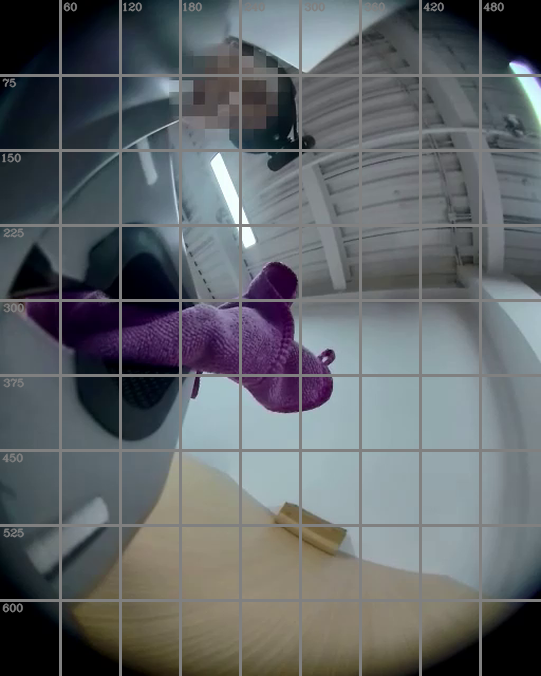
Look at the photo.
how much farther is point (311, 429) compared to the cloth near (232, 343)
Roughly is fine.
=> 622 millimetres
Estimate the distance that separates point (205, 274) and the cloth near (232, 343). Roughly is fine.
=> 3684 millimetres
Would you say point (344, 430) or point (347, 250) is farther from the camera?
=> point (347, 250)
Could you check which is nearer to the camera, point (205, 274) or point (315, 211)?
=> point (315, 211)
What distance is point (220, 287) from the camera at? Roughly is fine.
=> 3163 millimetres
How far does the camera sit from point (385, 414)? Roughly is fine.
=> 611 millimetres
